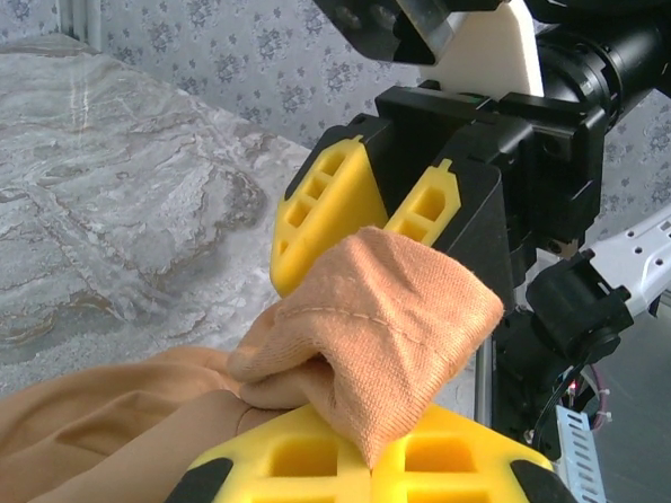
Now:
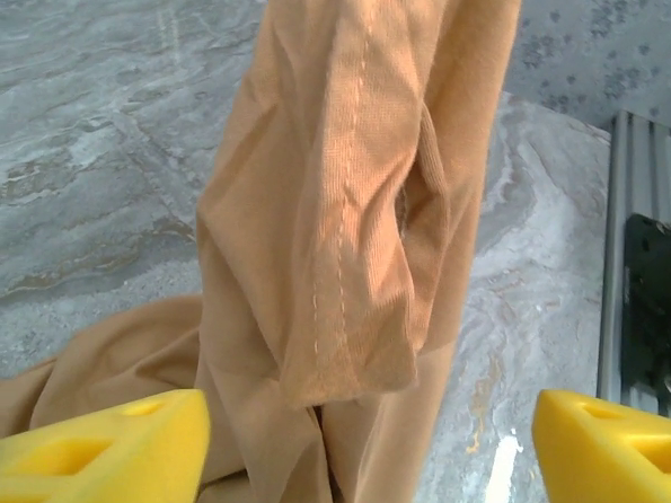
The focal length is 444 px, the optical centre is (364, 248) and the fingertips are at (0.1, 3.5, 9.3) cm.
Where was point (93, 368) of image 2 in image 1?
[7, 439]
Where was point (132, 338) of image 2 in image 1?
[53, 408]
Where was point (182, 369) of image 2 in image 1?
[106, 436]
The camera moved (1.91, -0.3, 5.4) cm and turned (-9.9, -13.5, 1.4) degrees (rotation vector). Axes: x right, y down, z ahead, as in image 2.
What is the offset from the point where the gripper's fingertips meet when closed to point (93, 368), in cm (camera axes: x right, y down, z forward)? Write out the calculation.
In image 1: (7, 439)
Lens distortion: small
Without the rotation = (7, 439) rotated by (9.9, 13.5, -1.4) degrees = (170, 340)
Shift in x = 170 - 93 = 77 px
Pixels from centre = 170 - 364 = -194 px
Depth = (focal length · move right - pixels from centre · move ahead) / shift = (444 · 1.91 - (-194) · 5.4) / 77 = (848.04 - (-1047.6)) / 77 = 1895.64 / 77 = 24.6 cm
Right of the camera ≈ -15.2 cm
Down from the camera ≈ 6.7 cm
Offset = (right, down, depth) - fingertips = (-15.2, 6.7, 24.6) - (0.1, 3.5, 9.3) = (-15.3, 3.2, 15.3) cm
If I closed now, would that point be between the fingertips? no
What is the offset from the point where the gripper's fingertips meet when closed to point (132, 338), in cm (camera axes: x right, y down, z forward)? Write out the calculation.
In image 1: (53, 408)
Lens distortion: small
Without the rotation = (53, 408) rotated by (9.9, 13.5, -1.4) degrees = (201, 317)
Shift in x = 201 - 132 = 69 px
Pixels from centre = 201 - 364 = -163 px
Depth = (focal length · move right - pixels from centre · move ahead) / shift = (444 · 1.91 - (-163) · 5.4) / 69 = (848.04 - (-880.2)) / 69 = 1728.24 / 69 = 25.0 cm
Right of the camera = (x - centre x) · depth / focal length = (132 - 364) · 25.0 / 444 = -13.1 cm
Down from the camera = (y - centre y) · depth / focal length = (338 - 248) · 25.0 / 444 = 5.1 cm
Offset = (right, down, depth) - fingertips = (-13.1, 5.1, 25.0) - (0.1, 3.5, 9.3) = (-13.2, 1.6, 15.7) cm
If I closed now, would that point be between the fingertips? no
